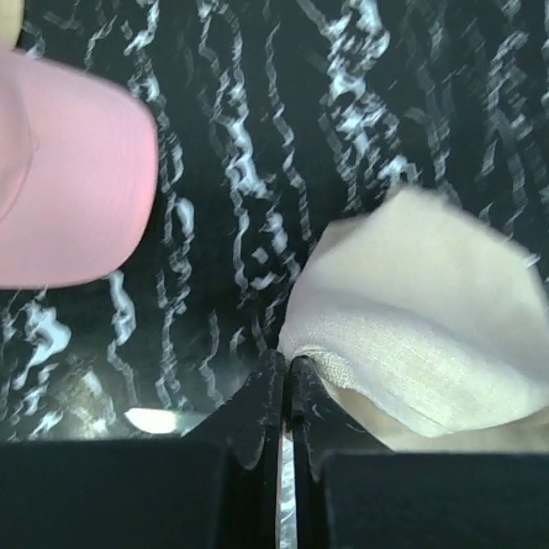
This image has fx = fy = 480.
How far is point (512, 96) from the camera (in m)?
0.442
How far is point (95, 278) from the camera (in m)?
0.342
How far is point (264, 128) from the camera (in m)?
0.384
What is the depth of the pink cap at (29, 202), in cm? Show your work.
Real span ≈ 15.0 cm
Edges: (29, 58), (29, 288)
Span in the image = 288 - 58 = 230 px
Distance = focal length * real span / span in the image = 480 * 15.0 / 230 = 31.3 cm
